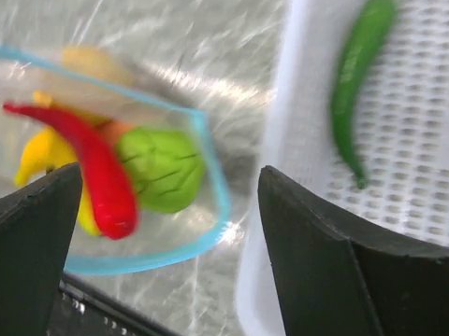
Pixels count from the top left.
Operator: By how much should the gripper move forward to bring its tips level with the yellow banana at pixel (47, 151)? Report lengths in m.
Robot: about 0.099 m
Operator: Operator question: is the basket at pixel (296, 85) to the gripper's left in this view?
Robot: no
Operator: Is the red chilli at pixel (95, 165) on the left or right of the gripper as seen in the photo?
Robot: left
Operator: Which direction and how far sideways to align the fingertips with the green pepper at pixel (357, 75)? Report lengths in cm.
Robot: right 15.1 cm
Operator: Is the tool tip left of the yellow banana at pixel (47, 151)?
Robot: no
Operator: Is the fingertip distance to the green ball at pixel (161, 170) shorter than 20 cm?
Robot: yes
